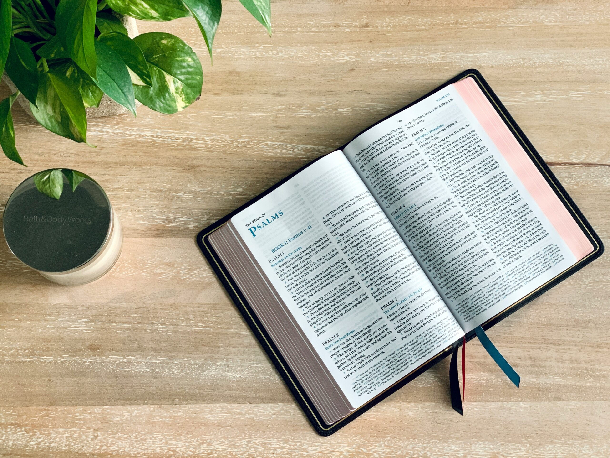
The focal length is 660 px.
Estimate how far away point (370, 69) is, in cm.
70.3
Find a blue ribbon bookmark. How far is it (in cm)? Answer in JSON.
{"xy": [497, 356], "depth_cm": 65.6}
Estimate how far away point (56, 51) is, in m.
0.520
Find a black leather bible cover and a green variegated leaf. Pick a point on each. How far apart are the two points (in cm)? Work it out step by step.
Black leather bible cover: at (444, 353), depth ≈ 65.4 cm
Green variegated leaf: at (169, 72), depth ≈ 55.7 cm
Gap across the image ≈ 35.6 cm
Depth gap = 65.4 - 55.7 = 9.7 cm
Straight-line distance = √(gap across the image² + depth gap²) = √(35.6² + 9.7²) = 36.9 cm
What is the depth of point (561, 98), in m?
0.707
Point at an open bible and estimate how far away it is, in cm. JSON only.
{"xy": [399, 247], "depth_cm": 65.3}
